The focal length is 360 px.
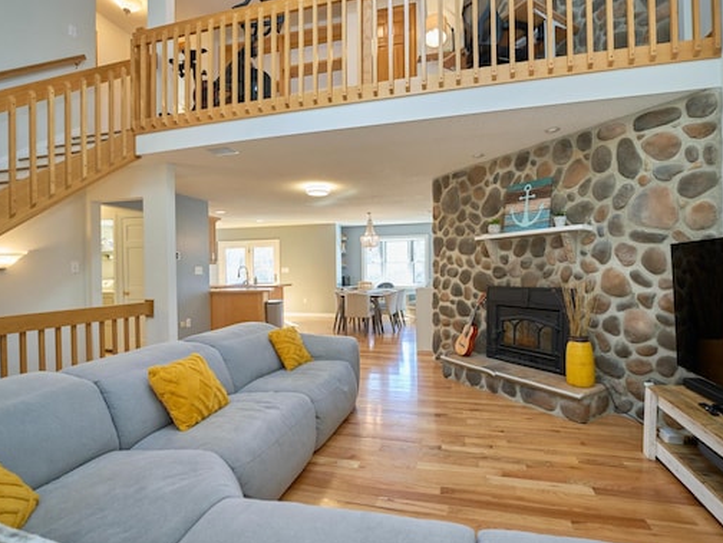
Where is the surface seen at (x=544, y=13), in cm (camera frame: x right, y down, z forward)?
(151, -211, 288)

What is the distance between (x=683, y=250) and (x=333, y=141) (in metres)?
2.64

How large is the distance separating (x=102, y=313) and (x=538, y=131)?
4.04 m

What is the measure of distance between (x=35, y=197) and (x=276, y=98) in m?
1.99

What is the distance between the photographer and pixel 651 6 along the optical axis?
7.16ft

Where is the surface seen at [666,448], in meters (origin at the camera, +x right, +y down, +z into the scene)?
(1.76, 1.02, 1.96)

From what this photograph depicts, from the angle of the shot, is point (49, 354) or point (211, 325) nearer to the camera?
point (49, 354)

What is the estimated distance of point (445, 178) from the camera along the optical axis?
439 centimetres

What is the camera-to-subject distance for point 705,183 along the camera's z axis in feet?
7.54

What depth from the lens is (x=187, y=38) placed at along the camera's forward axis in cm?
340

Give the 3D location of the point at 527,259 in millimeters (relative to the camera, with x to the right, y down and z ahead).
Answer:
(1625, -118, 3411)

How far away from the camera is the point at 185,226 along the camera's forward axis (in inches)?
214

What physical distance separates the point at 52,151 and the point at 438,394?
149 inches

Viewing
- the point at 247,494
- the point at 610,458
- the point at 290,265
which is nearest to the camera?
the point at 247,494

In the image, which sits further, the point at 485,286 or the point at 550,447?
the point at 485,286

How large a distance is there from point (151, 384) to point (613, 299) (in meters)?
3.17

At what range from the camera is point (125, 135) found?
3.57 m

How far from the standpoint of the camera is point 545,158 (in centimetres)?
317

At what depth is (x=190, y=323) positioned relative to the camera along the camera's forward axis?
215 inches

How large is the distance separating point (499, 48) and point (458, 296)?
8.24 ft

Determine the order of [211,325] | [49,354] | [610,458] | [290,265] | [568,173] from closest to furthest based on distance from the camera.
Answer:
[610,458]
[568,173]
[49,354]
[211,325]
[290,265]

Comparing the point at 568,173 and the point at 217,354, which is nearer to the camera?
the point at 217,354

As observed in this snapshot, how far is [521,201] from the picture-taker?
3337mm
